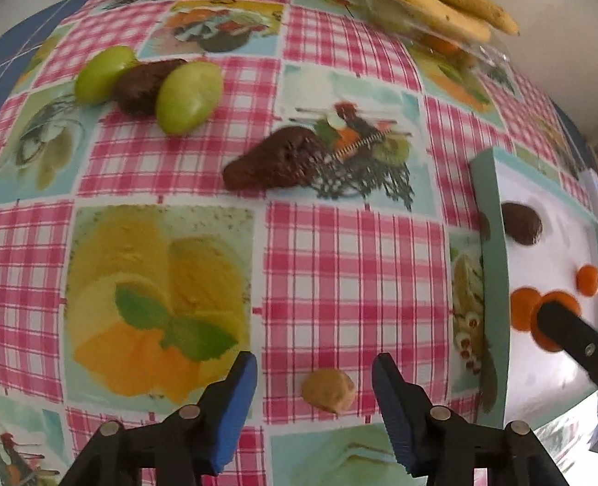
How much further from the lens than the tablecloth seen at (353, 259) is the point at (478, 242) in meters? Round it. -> It's 0.03m deeper.
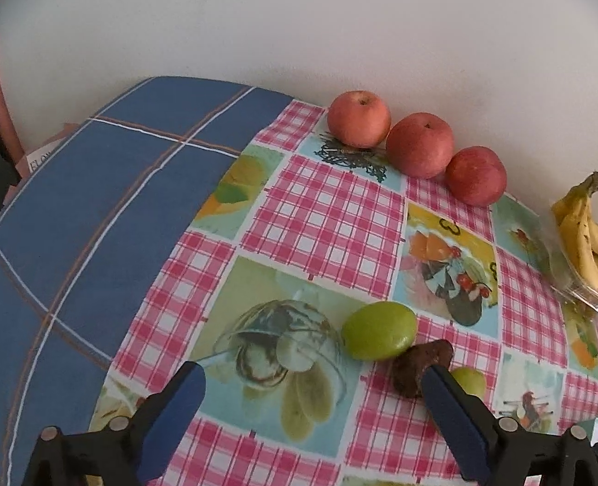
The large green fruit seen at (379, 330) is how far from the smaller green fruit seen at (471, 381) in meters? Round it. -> 0.08m or so.
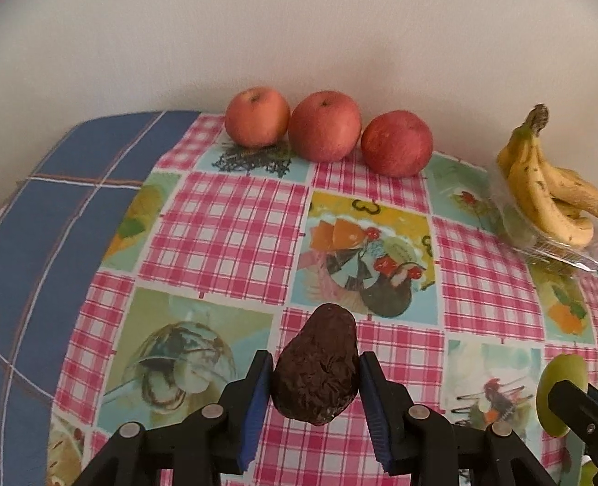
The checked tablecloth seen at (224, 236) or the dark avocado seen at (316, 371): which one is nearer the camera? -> Should be the dark avocado.
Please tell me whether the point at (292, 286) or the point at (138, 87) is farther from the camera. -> The point at (138, 87) lies farther out.
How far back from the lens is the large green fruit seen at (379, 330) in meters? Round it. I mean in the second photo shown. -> The depth is 0.16m.
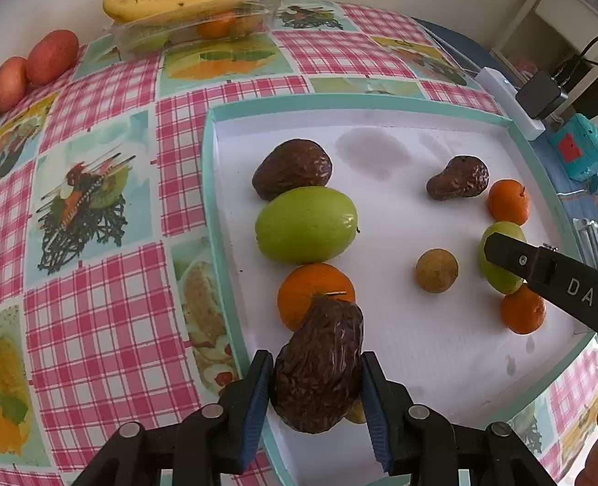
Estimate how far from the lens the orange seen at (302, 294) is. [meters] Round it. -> I'd say 0.12m.
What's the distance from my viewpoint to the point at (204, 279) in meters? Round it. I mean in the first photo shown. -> 0.14m or so.
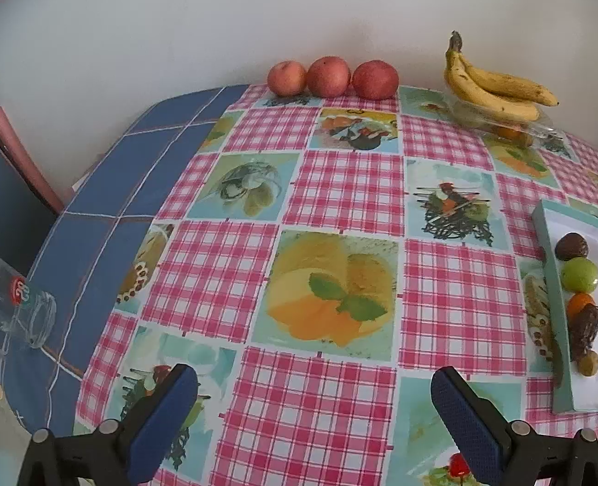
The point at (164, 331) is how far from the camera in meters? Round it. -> The point at (164, 331) sits about 0.24m away.
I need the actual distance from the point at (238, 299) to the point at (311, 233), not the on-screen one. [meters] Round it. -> Roughly 0.09m.
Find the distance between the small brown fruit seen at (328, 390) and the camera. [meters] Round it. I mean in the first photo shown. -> About 0.12m from the camera.
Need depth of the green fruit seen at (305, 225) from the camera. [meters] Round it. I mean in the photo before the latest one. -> The camera is 0.13m from the green fruit seen at (305, 225).
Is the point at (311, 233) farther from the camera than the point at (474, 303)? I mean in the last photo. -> yes
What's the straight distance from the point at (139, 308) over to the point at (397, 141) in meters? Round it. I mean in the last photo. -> Somewhere around 0.37m.
